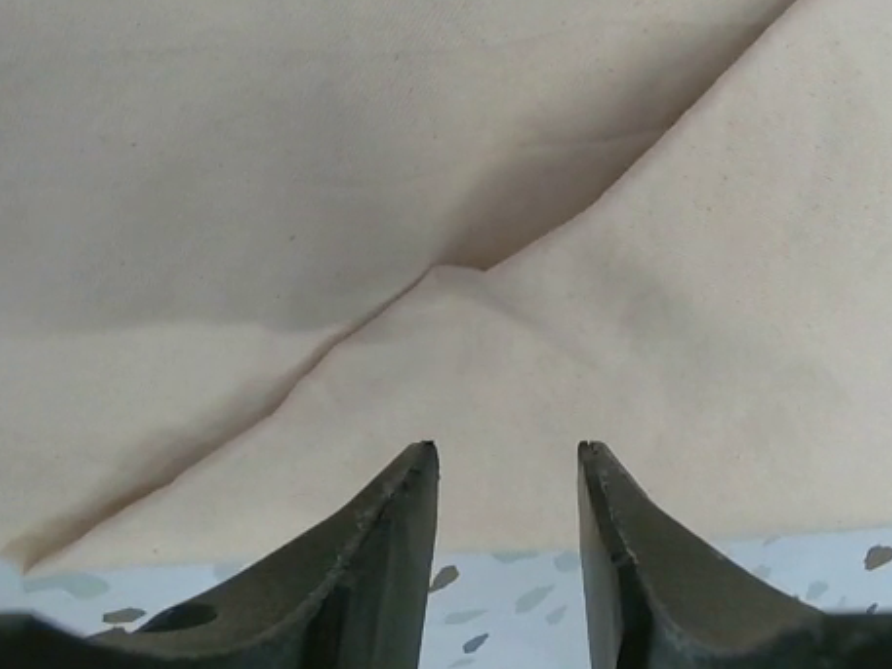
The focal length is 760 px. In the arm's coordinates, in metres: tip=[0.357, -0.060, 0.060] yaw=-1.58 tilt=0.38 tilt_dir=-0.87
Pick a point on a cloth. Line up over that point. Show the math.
Cloth: at (246, 92)
Spot straight below the gripper: (459, 319)
Error right in the image ≈ -0.038 m
Error up in the image ≈ 0.060 m
Image right, in the arm's axes = (cos(yaw), sin(yaw)) = (cos(-1.58), sin(-1.58)) = (-0.009, -1.000)
Image up, in the arm's axes = (-sin(yaw), cos(yaw)) = (1.000, -0.009)
Move = error right · image right + error up · image up = -0.038 · (-0.009, -1.000) + 0.060 · (1.000, -0.009) = (0.060, 0.037) m
Target = tip + move = (0.357, -0.060) + (0.060, 0.037) = (0.417, -0.023) m
Distance to move = √(0.060² + 0.037²) = 0.070 m
Lined up before moving (within 0.02 m)? 0.070 ≥ 0.02, so no
